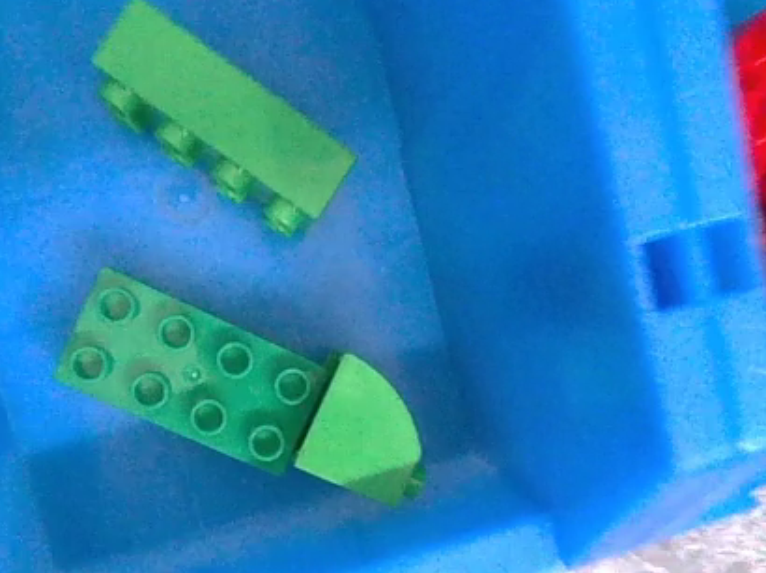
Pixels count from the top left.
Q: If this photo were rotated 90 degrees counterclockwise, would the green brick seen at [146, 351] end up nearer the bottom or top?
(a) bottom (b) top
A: a
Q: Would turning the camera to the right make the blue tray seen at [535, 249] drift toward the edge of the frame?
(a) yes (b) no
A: b
